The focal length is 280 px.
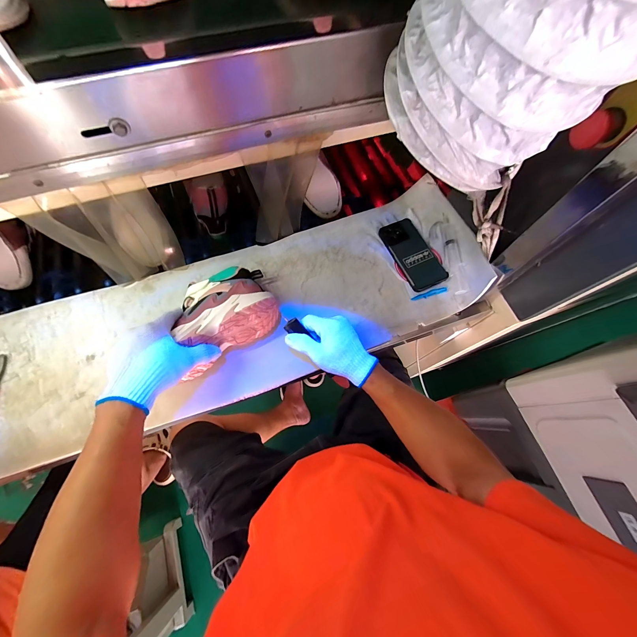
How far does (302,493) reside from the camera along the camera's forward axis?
1.401 feet

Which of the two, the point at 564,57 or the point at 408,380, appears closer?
the point at 564,57

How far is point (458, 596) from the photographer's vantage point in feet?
0.750

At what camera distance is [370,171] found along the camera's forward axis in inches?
29.64

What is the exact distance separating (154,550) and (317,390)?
74.3cm

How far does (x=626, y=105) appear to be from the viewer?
30.6 centimetres

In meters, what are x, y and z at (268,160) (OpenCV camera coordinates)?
(-0.079, -0.248, 0.437)

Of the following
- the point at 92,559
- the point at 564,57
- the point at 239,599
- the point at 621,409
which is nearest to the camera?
the point at 564,57

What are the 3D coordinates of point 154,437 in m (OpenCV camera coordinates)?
(-0.624, 0.451, 1.053)

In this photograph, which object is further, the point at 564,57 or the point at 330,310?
the point at 330,310

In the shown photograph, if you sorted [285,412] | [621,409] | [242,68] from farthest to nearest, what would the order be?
[285,412] → [242,68] → [621,409]

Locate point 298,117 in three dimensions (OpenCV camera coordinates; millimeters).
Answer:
(-29, -285, 393)

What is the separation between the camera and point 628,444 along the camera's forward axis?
1.613 feet

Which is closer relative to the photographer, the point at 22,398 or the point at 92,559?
the point at 92,559

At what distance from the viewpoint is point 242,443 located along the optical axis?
68.4 cm

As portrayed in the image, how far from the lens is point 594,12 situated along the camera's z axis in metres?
0.179

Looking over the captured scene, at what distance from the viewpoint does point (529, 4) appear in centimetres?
19.5

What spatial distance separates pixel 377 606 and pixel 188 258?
2.171ft

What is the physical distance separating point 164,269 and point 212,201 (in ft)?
0.579

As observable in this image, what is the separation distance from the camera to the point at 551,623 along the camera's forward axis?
0.194 meters

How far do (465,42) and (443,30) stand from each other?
2.7 centimetres

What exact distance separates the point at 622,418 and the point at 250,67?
987mm

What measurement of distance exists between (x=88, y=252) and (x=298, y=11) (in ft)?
1.584
